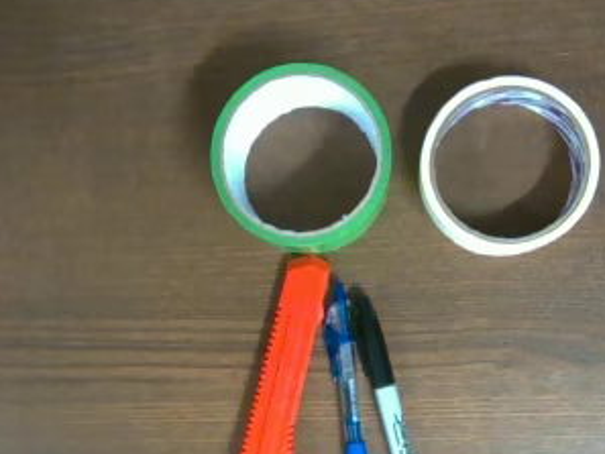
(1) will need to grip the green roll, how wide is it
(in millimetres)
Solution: 89 mm
